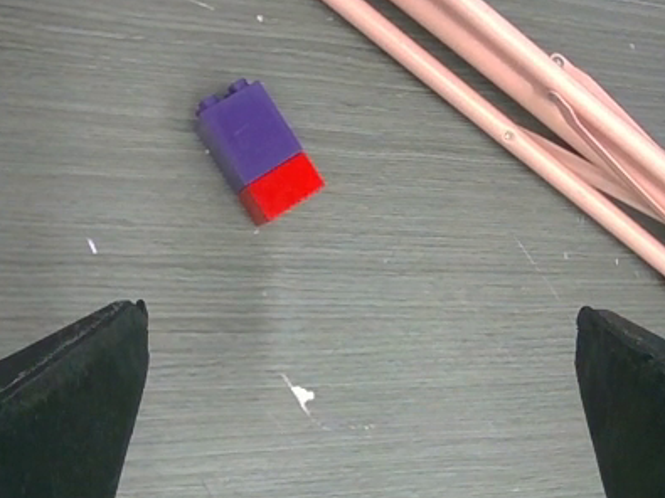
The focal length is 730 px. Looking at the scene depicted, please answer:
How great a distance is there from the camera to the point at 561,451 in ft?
1.301

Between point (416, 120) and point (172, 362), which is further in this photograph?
point (416, 120)

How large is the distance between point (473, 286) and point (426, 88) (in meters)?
0.109

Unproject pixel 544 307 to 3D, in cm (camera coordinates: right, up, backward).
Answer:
(11.8, -3.2, -39.9)

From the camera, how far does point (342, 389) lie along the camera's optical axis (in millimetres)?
366

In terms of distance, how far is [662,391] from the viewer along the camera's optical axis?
10.3 centimetres

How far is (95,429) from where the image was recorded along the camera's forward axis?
12.4 cm

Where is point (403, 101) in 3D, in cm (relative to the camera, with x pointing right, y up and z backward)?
(3.8, 7.8, -38.3)

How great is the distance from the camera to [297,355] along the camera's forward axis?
36.1 cm

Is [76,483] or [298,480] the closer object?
[76,483]

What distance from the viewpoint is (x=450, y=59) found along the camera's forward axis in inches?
15.25

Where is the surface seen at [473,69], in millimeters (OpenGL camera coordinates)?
(77, 98, -391)

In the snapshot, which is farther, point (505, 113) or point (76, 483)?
point (505, 113)

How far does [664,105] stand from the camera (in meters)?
0.428

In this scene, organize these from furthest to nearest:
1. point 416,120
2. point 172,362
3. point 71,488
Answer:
1. point 416,120
2. point 172,362
3. point 71,488

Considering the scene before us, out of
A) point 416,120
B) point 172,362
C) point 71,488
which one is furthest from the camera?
point 416,120

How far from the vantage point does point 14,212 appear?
33.1cm

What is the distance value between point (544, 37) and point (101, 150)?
0.819 feet

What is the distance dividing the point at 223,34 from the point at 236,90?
4.6cm

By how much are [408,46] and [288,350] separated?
6.47 inches

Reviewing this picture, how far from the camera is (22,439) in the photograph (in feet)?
0.324

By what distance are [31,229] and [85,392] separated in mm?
235

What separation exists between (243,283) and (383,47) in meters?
0.139
